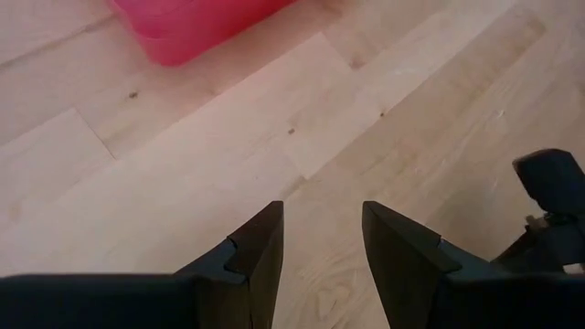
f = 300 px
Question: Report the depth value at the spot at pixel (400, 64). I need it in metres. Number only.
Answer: 0.282

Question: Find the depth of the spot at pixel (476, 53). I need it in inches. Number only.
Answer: 12.2

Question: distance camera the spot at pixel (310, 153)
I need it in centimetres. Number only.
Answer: 24.1

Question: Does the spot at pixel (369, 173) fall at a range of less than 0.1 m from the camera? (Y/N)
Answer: N

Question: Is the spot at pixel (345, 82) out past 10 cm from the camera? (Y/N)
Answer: Y

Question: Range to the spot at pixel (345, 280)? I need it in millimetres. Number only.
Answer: 229

